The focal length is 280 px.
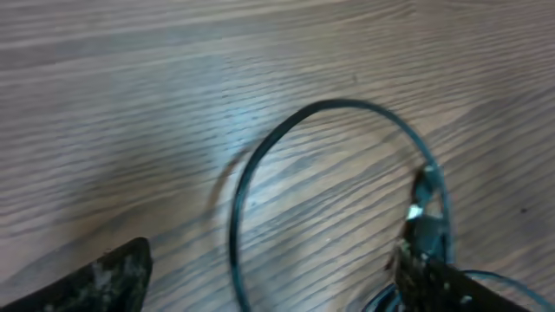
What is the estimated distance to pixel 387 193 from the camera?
0.19 m

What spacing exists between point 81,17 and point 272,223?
0.15 m

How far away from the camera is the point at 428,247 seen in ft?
0.65

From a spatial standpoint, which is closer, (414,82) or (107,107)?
(107,107)

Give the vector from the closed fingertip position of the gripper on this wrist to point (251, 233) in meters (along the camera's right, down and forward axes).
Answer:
(-0.015, 0.011, 0.070)

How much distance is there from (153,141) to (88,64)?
0.05 metres

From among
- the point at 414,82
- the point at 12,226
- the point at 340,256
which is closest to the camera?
the point at 12,226

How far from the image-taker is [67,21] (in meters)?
0.15

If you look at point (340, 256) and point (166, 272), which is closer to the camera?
point (166, 272)

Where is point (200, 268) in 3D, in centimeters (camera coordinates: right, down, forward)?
(-4.3, 6.2, 15.6)

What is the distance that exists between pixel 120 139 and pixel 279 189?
92 mm

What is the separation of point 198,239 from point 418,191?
15.3 cm

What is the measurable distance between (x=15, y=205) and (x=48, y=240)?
0.89 inches

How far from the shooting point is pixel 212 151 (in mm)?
162

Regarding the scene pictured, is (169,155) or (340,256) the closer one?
(169,155)

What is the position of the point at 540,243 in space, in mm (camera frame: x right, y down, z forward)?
(217, 72, 231)

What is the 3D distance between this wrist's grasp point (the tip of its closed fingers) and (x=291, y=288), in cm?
8.7

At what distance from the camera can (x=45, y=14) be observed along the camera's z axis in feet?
0.47

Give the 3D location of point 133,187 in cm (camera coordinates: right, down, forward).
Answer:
(-7.7, 1.7, 14.9)

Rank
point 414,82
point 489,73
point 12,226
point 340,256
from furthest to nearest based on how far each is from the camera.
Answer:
point 489,73 > point 414,82 > point 340,256 > point 12,226

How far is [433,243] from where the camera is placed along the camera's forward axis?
20.0 centimetres

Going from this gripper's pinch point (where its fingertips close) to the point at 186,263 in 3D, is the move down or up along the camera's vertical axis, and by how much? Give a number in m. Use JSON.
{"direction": "down", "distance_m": 0.025}

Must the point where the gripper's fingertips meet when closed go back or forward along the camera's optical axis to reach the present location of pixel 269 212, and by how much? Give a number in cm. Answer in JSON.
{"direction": "forward", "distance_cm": 7.4}

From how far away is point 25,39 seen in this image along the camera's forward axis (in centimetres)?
14.1

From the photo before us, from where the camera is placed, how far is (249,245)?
6.46 inches

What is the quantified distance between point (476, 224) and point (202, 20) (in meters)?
0.24

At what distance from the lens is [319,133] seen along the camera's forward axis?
0.597ft
